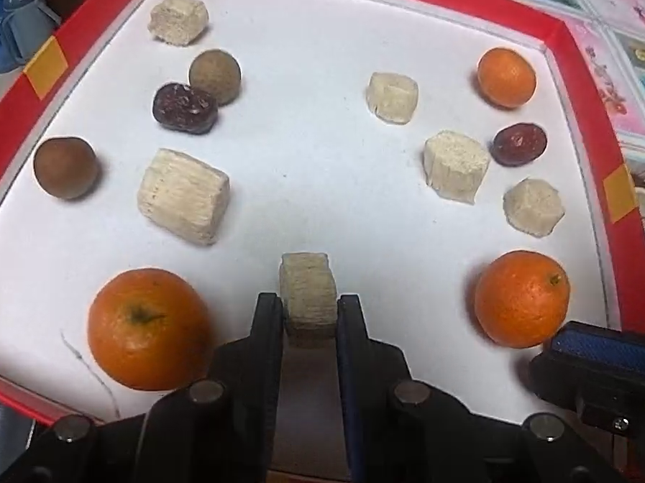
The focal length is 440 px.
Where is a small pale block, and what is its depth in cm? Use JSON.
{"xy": [183, 194], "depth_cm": 13.3}
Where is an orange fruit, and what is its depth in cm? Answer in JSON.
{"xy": [522, 291], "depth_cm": 12.1}
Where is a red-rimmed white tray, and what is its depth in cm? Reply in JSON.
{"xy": [7, 265], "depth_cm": 13.3}
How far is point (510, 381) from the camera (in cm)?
13.1
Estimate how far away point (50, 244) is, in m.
0.141
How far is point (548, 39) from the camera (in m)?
0.245
